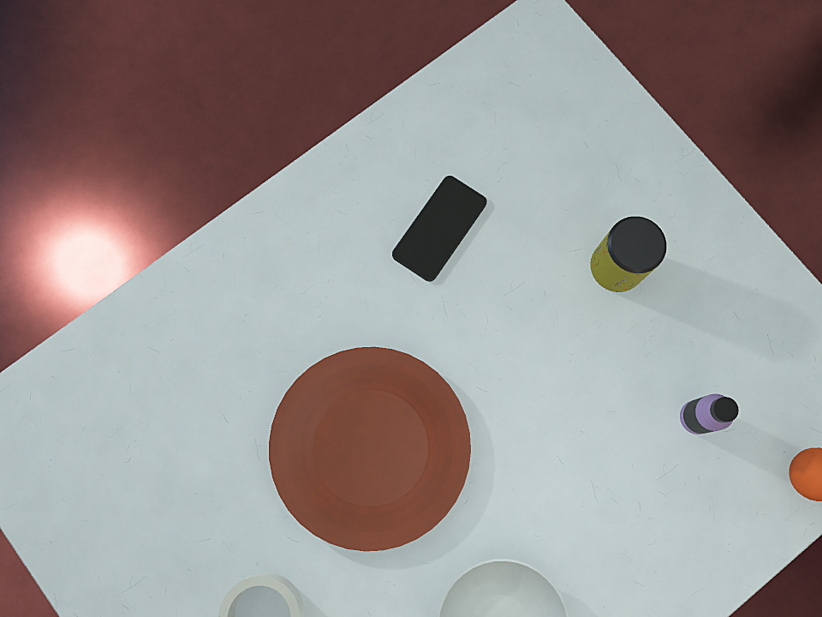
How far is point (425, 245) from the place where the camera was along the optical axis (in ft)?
3.891

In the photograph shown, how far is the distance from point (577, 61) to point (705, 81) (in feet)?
3.517

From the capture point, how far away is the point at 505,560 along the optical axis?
42.38 inches

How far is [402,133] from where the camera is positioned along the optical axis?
4.031 feet

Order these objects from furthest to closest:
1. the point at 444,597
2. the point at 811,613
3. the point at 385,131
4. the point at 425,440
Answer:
the point at 811,613, the point at 385,131, the point at 425,440, the point at 444,597

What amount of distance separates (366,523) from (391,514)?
34mm

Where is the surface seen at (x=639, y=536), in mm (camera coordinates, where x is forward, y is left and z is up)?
(1115, -292, -292)

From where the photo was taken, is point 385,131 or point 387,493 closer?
point 387,493

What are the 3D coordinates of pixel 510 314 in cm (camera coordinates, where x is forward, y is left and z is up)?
(117.5, -13.4, -0.7)

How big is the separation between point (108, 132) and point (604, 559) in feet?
5.297

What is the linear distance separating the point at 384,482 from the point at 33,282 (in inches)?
51.28

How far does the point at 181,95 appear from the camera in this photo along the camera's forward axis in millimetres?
2164

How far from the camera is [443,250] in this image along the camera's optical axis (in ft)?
3.886

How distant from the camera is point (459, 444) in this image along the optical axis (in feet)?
3.680

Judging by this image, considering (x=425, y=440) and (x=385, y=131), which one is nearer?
(x=425, y=440)

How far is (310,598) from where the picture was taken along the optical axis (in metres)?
1.097

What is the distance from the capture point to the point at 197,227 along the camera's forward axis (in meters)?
2.093
